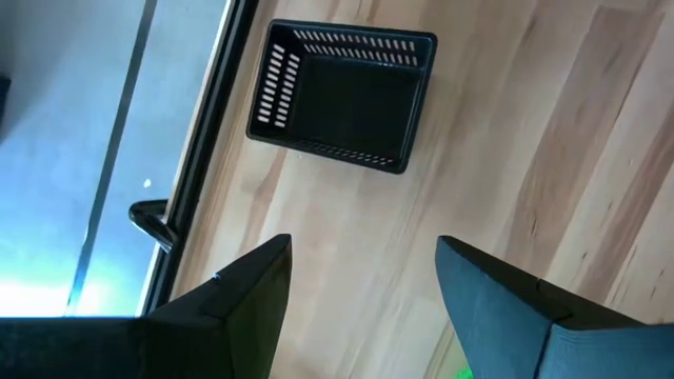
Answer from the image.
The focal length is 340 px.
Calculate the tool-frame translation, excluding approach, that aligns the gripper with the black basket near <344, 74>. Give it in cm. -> 0.6 centimetres left and 5.0 centimetres up
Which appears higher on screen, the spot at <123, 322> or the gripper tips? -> the gripper tips
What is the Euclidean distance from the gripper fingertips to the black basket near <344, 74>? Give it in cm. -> approx. 27.6 centimetres
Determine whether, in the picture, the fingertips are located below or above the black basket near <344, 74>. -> below
